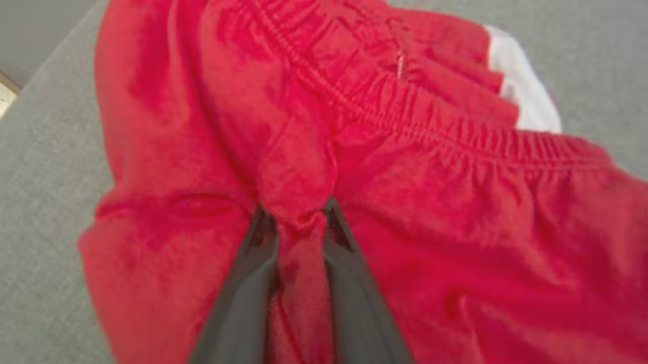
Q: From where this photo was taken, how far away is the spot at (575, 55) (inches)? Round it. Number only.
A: 6
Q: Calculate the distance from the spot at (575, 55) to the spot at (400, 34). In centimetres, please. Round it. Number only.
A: 9
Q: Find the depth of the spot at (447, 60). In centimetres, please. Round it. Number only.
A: 16
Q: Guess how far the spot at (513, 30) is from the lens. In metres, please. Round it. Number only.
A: 0.17
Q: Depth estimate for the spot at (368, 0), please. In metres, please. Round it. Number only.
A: 0.17
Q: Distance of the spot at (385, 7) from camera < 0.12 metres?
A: nope
